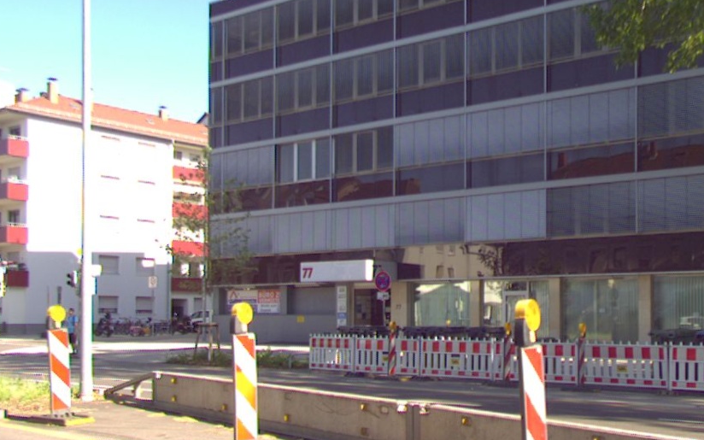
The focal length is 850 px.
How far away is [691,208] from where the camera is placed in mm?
27935

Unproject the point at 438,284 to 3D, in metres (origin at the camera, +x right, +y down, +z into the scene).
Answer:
(3.64, 2.59, 34.88)

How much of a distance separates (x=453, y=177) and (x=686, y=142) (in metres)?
9.63

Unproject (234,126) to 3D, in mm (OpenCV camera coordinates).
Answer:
(-5636, -4450, 43322)

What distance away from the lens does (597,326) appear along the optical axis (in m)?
30.9

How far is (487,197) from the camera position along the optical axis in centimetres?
3321

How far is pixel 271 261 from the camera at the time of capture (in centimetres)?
4100

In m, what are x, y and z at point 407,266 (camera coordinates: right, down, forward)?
(2.41, 1.91, 35.77)

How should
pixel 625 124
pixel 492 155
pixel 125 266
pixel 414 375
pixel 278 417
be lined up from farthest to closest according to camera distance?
pixel 125 266
pixel 492 155
pixel 625 124
pixel 414 375
pixel 278 417

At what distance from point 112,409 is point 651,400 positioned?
32.9ft

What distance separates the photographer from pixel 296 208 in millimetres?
40134

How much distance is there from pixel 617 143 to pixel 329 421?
23.7m

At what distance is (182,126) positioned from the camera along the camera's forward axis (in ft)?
242

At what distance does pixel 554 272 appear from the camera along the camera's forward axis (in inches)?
1229

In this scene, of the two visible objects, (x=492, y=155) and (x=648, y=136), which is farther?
(x=492, y=155)

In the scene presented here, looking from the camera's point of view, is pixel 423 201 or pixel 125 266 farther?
pixel 125 266

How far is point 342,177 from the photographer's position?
3826 cm

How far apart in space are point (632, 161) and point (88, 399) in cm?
2180

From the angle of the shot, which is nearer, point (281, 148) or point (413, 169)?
point (413, 169)

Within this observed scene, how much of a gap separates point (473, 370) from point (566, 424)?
9.53 m

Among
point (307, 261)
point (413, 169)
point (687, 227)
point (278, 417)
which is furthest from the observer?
point (307, 261)

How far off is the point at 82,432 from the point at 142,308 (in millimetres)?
54288

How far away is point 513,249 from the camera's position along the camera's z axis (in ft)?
107
